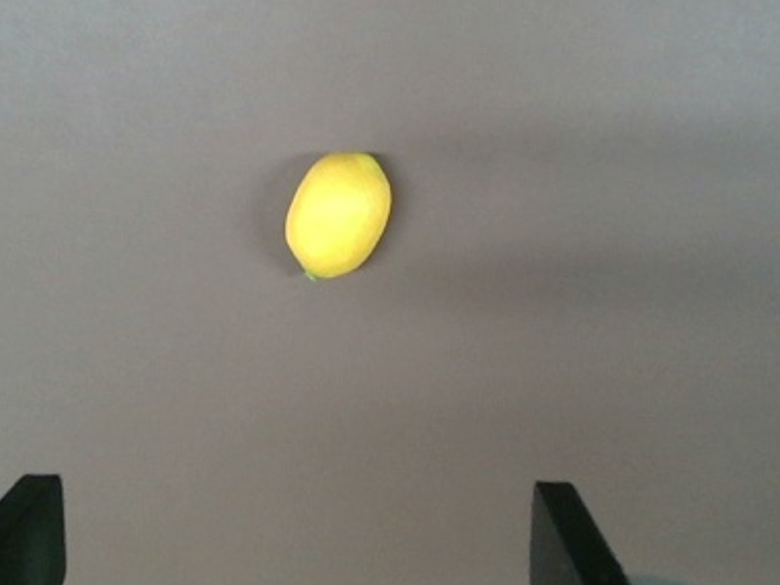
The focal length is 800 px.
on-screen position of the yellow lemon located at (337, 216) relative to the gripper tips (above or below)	above
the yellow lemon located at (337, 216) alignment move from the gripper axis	0.2 centimetres to the right, 3.5 centimetres up
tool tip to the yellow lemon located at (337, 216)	34.1 centimetres
